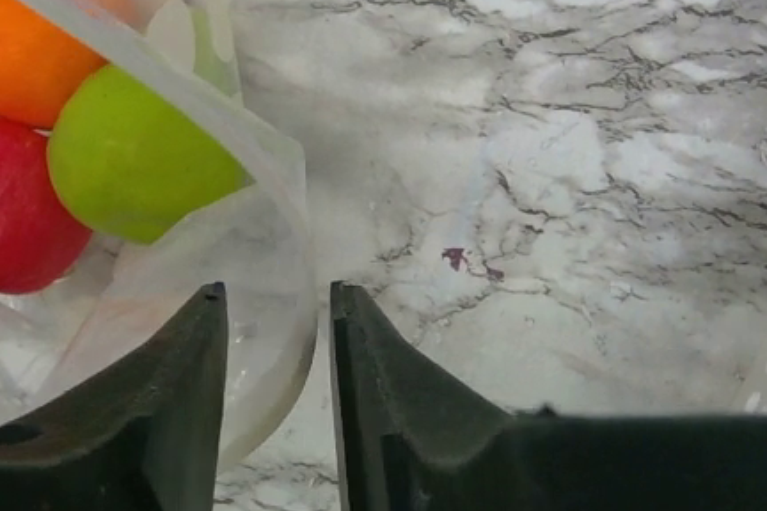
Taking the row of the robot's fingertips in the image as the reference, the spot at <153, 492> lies below it.
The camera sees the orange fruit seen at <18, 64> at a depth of 0.26 metres.
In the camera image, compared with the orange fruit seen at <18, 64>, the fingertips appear lower.
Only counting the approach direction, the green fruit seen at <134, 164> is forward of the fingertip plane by 0.07 metres.
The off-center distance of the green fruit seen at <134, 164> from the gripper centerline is 0.05 metres to the left.
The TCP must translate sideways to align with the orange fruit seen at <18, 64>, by 0.10 metres to the left.
